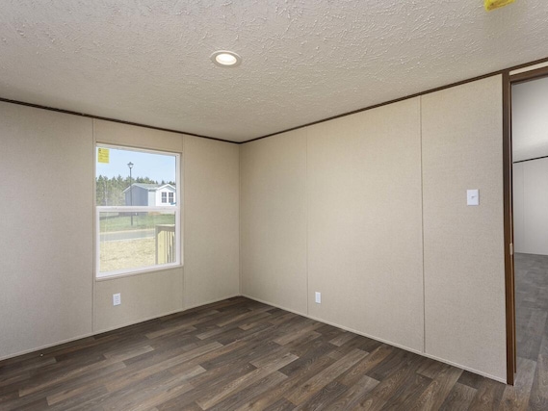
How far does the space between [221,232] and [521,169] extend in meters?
8.65

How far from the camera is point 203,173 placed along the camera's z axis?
4189mm

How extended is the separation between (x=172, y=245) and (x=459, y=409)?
3373 millimetres

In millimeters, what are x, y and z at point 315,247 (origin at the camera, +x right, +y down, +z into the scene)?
(500, 508, 3558)

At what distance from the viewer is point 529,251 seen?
7.99 metres

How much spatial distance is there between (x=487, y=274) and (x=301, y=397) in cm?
169

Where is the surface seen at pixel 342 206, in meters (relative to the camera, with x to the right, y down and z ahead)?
(0.76, 0.01, 3.26)

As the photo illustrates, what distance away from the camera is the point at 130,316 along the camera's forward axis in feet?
11.5

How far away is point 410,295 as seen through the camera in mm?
2704

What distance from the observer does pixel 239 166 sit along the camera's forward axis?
4.63 metres

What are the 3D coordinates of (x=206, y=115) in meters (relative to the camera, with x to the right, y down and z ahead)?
(-0.73, -0.98, 3.24)

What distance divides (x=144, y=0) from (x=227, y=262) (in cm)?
354

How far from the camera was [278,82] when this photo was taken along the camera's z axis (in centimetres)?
241

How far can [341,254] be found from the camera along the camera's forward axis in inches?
129

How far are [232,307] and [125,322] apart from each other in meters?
1.29

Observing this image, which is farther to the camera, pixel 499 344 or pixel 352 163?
pixel 352 163

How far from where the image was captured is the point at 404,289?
2.74 meters

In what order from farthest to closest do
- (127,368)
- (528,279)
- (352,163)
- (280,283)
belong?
(528,279)
(280,283)
(352,163)
(127,368)

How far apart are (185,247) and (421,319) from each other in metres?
2.87

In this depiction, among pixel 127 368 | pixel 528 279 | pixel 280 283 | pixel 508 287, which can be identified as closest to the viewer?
pixel 508 287

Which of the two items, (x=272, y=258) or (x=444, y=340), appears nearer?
(x=444, y=340)

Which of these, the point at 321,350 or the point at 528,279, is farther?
the point at 528,279

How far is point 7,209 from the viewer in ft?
9.12
